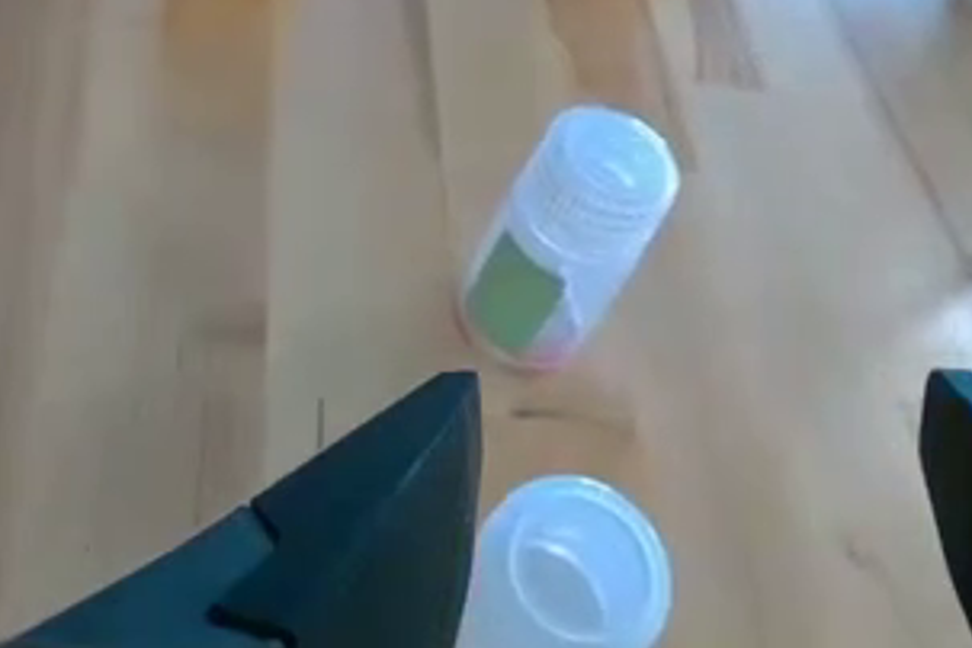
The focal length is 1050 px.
- Wider than 0.03 m? I mean the green label. Return a boolean.
- false
- Please tell me the depth of the green label as seen from the camera.
- 0.245 m
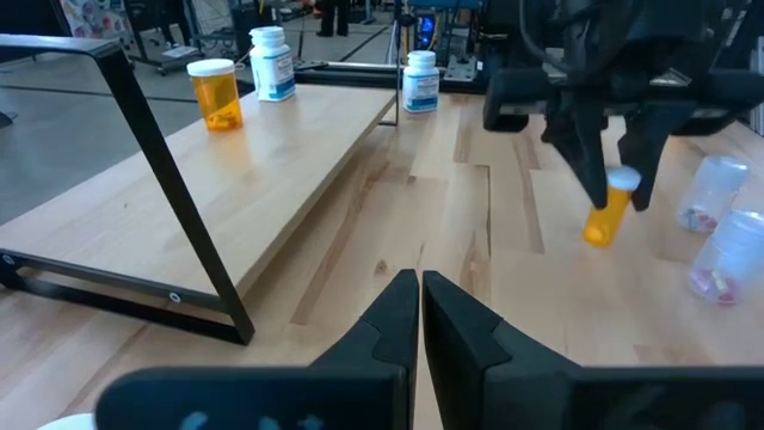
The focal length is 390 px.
- Please tell me the depth of the white medicine bottle at x=269, y=54 as seen from the camera.
- 0.524 m
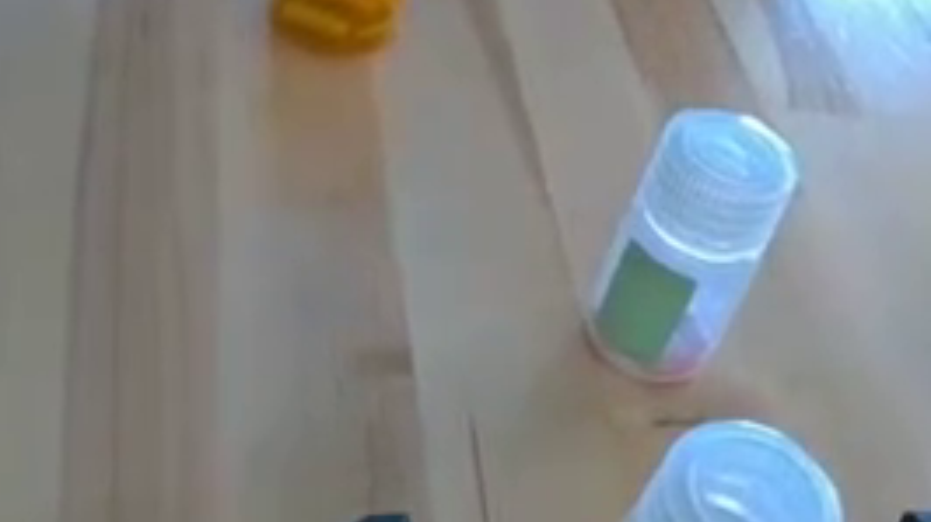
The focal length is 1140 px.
- Please tell me the depth of the white bottle at x=715, y=183 as seen from the camera.
- 0.253 m
